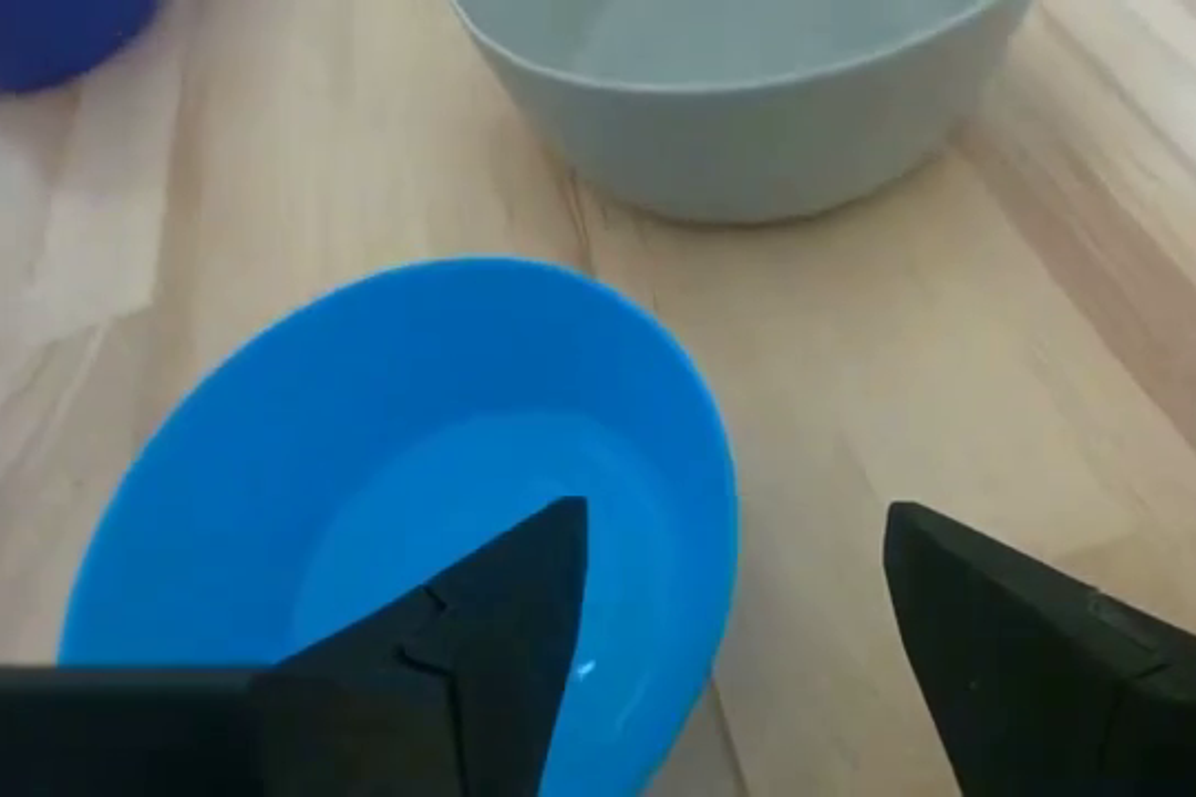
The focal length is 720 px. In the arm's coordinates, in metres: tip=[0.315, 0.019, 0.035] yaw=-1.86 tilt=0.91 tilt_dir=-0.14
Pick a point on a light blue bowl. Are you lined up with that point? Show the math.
Light blue bowl: pixel (470, 390)
Spot straight below the gripper: (774, 608)
Offset right in the image ≈ -0.069 m
Offset up in the image ≈ 0.050 m
Image right, in the arm's axes = (cos(yaw), sin(yaw)) = (cos(-1.86), sin(-1.86)) = (-0.285, -0.958)
Image up, in the arm's axes = (-sin(yaw), cos(yaw)) = (0.958, -0.285)
Move = offset right · image right + offset up · image up = -0.069 · (-0.285, -0.958) + 0.050 · (0.958, -0.285) = (0.068, 0.052) m
Goal = tip + move = (0.315, 0.019) + (0.068, 0.052) = (0.383, 0.071) m
Distance to move = √(0.068² + 0.052²) = 0.086 m
Lined up (within 0.02 m)? 0.086 ≥ 0.02, so no
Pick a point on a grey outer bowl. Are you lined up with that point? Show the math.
Grey outer bowl: pixel (740, 153)
Spot straight below the gripper: (774, 608)
Offset right in the image ≈ 0.001 m
Offset up in the image ≈ 0.089 m
Image right, in the arm's axes = (cos(yaw), sin(yaw)) = (cos(-1.86), sin(-1.86)) = (-0.285, -0.958)
Image up, in the arm's axes = (-sin(yaw), cos(yaw)) = (0.958, -0.285)
Move = offset right · image right + offset up · image up = 0.001 · (-0.285, -0.958) + 0.089 · (0.958, -0.285) = (0.085, -0.026) m
Goal = tip + move = (0.315, 0.019) + (0.085, -0.026) = (0.400, -0.007) m
Distance to move = √(0.085² + (-0.026)²) = 0.089 m
Lined up (within 0.02 m)? 0.089 ≥ 0.02, so no
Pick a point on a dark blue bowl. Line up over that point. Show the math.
Dark blue bowl: pixel (47, 36)
Spot straight below the gripper: (774, 608)
Offset right in the image ≈ -0.272 m
Offset up in the image ≈ 0.229 m
Image right, in the arm's axes = (cos(yaw), sin(yaw)) = (cos(-1.86), sin(-1.86)) = (-0.285, -0.958)
Image up, in the arm's axes = (-sin(yaw), cos(yaw)) = (0.958, -0.285)
Move = offset right · image right + offset up · image up = -0.272 · (-0.285, -0.958) + 0.229 · (0.958, -0.285) = (0.297, 0.195) m
Goal = tip + move = (0.315, 0.019) + (0.297, 0.195) = (0.612, 0.214) m
Distance to move = √(0.297² + 0.195²) = 0.355 m
Already lined up (within 0.02 m)? 0.355 ≥ 0.02, so no
